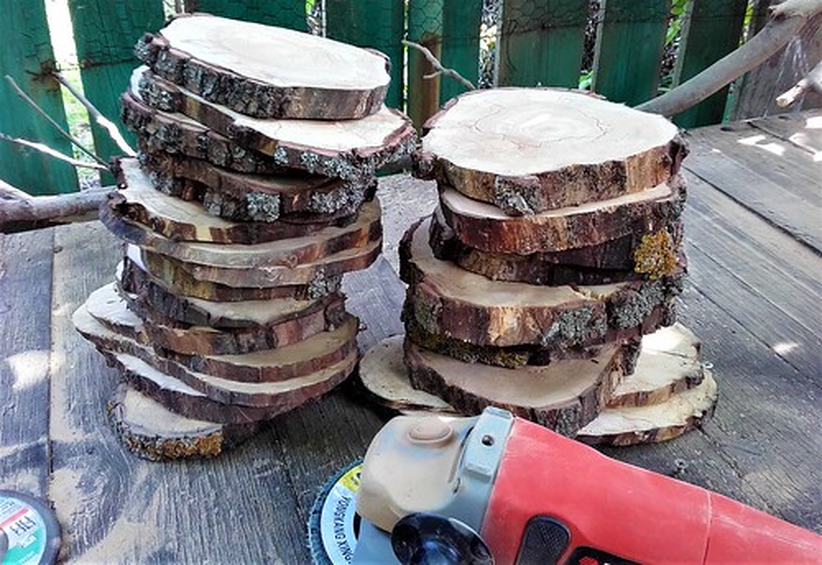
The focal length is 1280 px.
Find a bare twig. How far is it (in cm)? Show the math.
Pixel: (99, 117)
Endpoints: (56, 73), (135, 155)
Size in pixels = √((135 - 56)² + (155 - 73)²) = 114 px
Real size ≈ 11.0 cm
Distance = focal length × real size / size in pixels = 1280 × 11.0 / 114 = 123.5 cm
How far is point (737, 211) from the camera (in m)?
1.331
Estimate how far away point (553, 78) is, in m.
1.541
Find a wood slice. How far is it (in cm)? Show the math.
Pixel: (217, 385)
Endpoints: (76, 326), (326, 391)
Size in pixels = √((326 - 76)² + (391 - 326)²) = 258 px
Real size ≈ 18.8 cm
Distance = focal length × real size / size in pixels = 1280 × 18.8 / 258 = 93.3 cm
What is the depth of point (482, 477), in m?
0.731
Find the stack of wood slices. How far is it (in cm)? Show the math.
Pixel: (239, 229)
Endpoints: (183, 455), (288, 32)
Size in pixels = √((288 - 183)² + (455 - 32)²) = 436 px
Real size ≈ 31.0 cm
Distance = focal length × real size / size in pixels = 1280 × 31.0 / 436 = 91.0 cm
